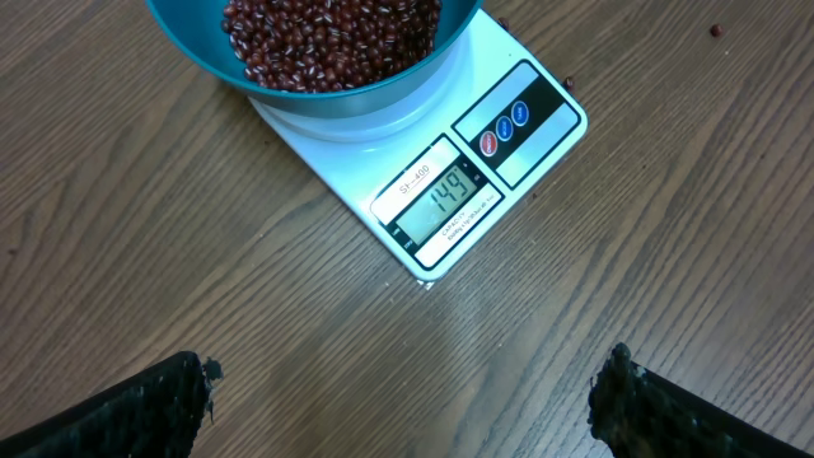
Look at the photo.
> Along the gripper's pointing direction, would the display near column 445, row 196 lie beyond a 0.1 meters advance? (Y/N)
Y
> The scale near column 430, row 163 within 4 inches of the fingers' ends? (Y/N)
N
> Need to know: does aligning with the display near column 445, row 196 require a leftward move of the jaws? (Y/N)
N
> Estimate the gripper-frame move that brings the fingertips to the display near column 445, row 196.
0.023 meters to the right, then 0.021 meters down, then 0.167 meters forward
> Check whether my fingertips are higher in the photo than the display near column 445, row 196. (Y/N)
N
